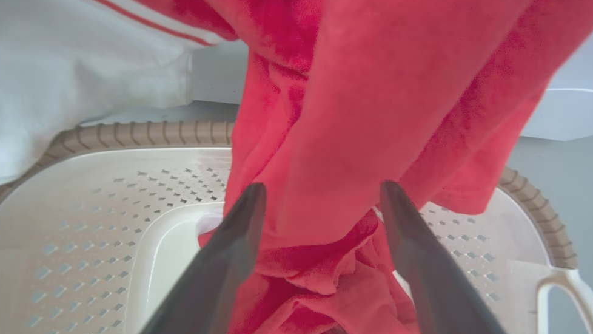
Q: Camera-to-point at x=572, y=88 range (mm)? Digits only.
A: 166
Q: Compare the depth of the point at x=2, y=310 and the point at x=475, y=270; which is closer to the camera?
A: point at x=2, y=310
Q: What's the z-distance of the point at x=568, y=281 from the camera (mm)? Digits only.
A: 140
